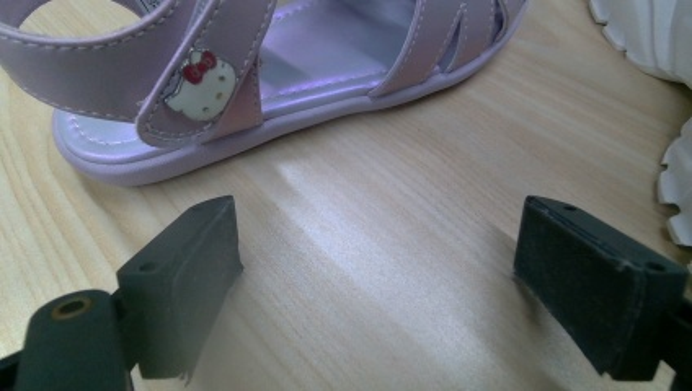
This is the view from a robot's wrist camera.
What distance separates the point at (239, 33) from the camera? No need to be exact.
79 mm.
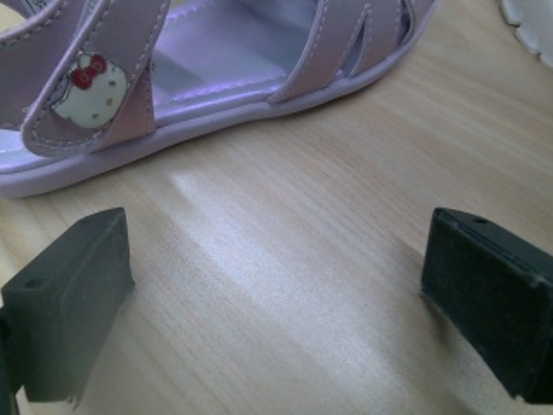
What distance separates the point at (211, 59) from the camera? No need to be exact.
124 mm.
